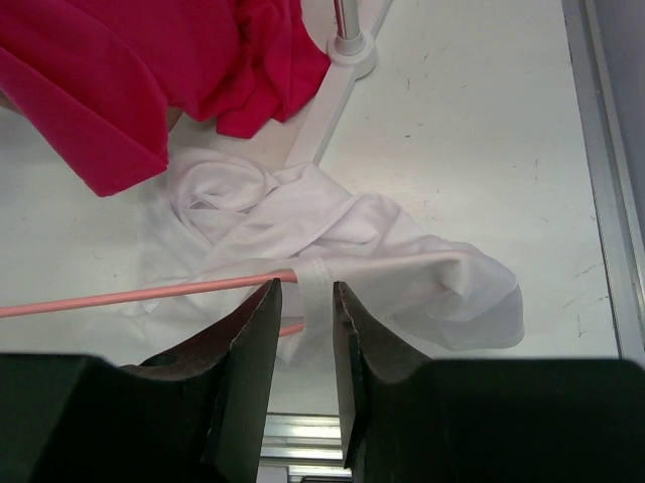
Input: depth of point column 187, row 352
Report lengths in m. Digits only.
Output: 0.081
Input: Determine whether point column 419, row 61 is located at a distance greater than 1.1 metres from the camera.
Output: nope
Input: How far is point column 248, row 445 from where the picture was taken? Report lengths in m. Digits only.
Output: 0.088
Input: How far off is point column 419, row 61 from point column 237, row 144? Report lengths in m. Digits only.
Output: 0.240
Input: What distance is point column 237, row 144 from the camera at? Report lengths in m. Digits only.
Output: 0.465
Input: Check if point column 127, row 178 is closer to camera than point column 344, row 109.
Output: yep
